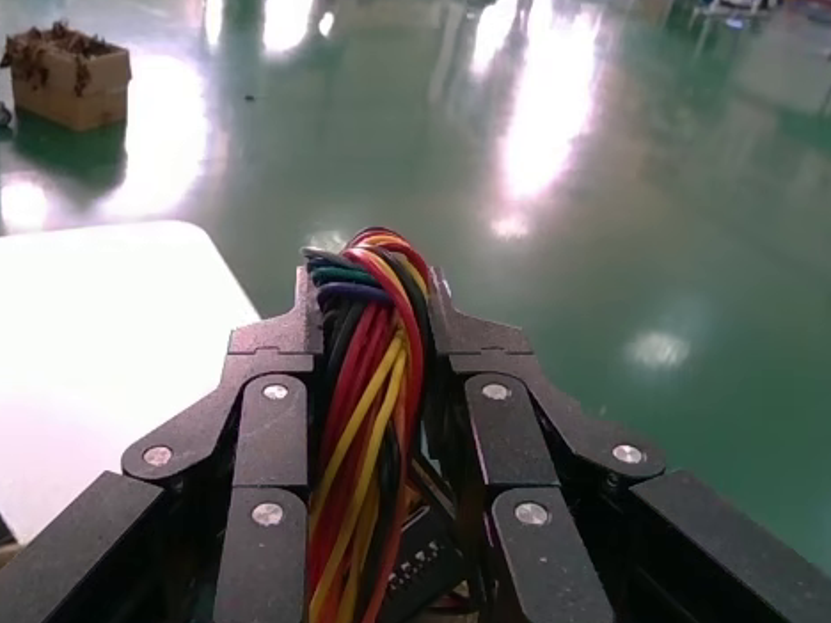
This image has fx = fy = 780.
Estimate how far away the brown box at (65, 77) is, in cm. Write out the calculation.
True span ≈ 47.1 cm
Edges: (7, 58), (126, 98)
Apparent span = √((126 − 7)² + (98 − 58)²) = 126 px
Depth = focal length × true span ÷ apparent span = 780 × 47.1 ÷ 126 = 291.6 cm
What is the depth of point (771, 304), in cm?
275.6
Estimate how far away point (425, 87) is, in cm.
410.3
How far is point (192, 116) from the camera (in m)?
3.333
